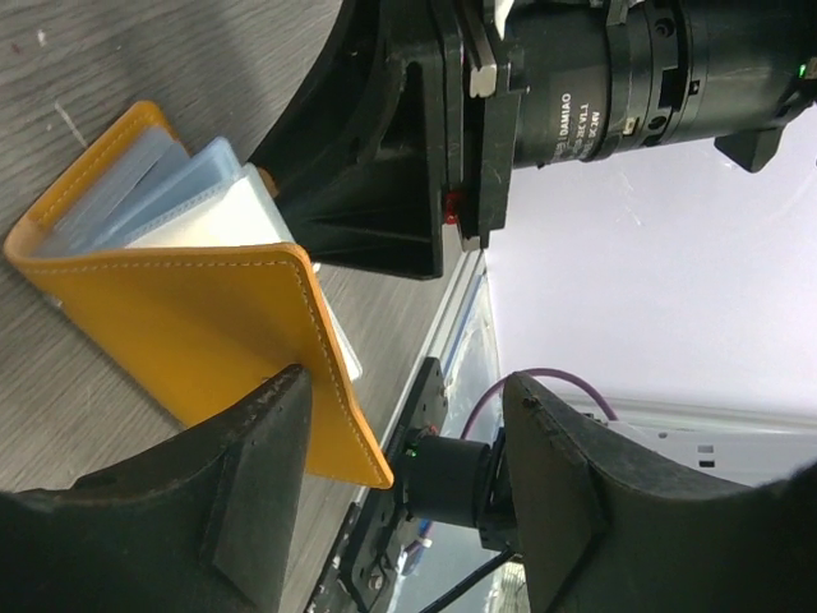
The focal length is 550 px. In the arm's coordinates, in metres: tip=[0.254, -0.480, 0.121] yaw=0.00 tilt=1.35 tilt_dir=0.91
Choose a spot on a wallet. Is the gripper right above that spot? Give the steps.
Wallet: pixel (235, 316)
Going straight down, the gripper lands at: (120, 364)
Offset right in the image ≈ -0.025 m (measured in the arm's xy plane; from this camera angle, the point appears right of the landing spot)
Offset up in the image ≈ 0.017 m
Image right, in the arm's axes = (cos(yaw), sin(yaw)) = (cos(0.00), sin(0.00)) = (1.000, 0.000)
Image up, in the arm's axes = (-sin(yaw), cos(yaw)) = (0.000, 1.000)
Move = offset right × image right + offset up × image up = -0.025 × (1.000, 0.000) + 0.017 × (0.000, 1.000) = (-0.025, 0.017) m
New position = tip + move = (0.254, -0.480) + (-0.025, 0.017) = (0.229, -0.463) m
Length of the move = √((-0.025)² + 0.017²) = 0.030 m
Lined up (within 0.02 m)? 0.030 ≥ 0.02, so no
